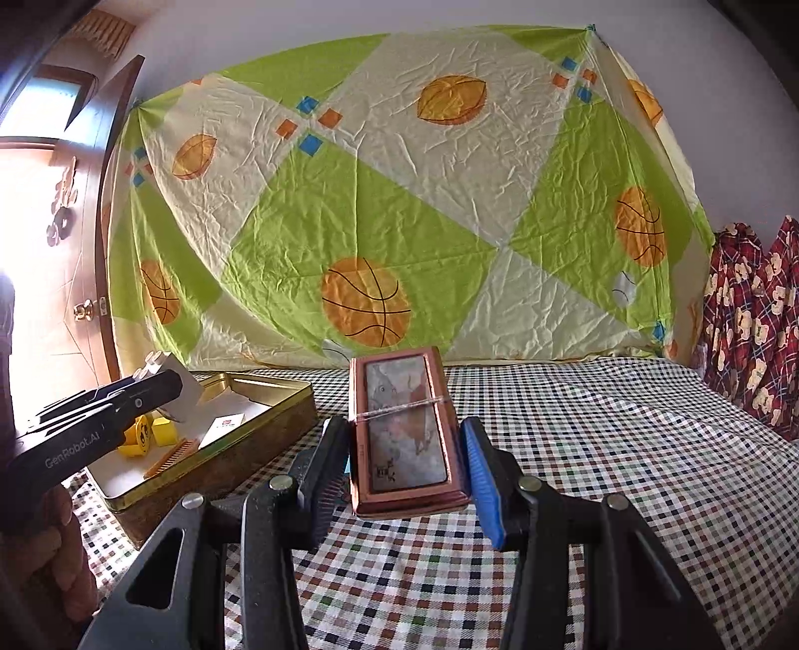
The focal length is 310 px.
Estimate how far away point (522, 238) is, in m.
0.47
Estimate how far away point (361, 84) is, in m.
0.42
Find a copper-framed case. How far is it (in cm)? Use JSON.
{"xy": [375, 499], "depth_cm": 9.5}
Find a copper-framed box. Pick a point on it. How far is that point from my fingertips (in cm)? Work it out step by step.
Where the fingertips would meet: pixel (405, 429), depth ≈ 12.9 cm
Copper-framed box: pixel (448, 495), depth ≈ 9.4 cm
Forward = object depth − fingertip depth = 9.4 − 12.9 = -3.5 cm
Right of the fingertips ≈ 1.4 cm
Down from the fingertips ≈ 1.4 cm
Straight-line distance = √(forward² + right² + down²) = √((-3.5)² + 1.4² + 1.4²) = 4.0 cm
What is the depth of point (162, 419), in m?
0.29
